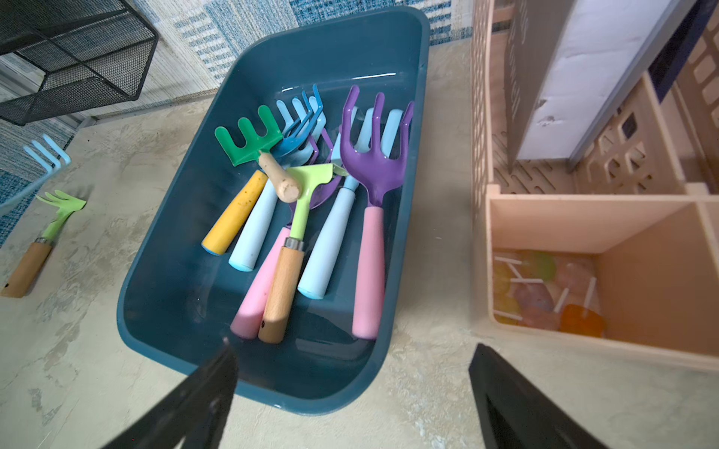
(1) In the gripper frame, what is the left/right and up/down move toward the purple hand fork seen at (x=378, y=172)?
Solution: Right: 2.0 cm, then up: 1.9 cm
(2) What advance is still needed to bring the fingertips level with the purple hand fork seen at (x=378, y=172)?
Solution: 18.1 cm
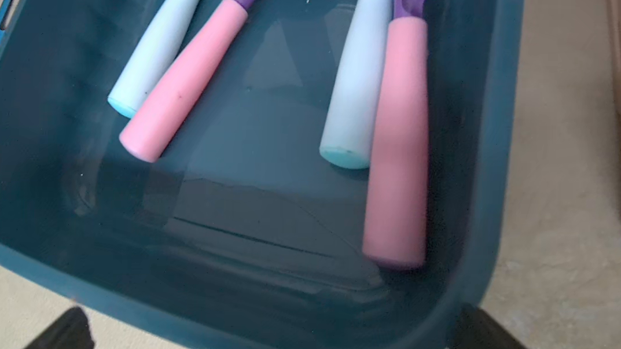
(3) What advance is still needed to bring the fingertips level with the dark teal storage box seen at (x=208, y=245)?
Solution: 9.6 cm
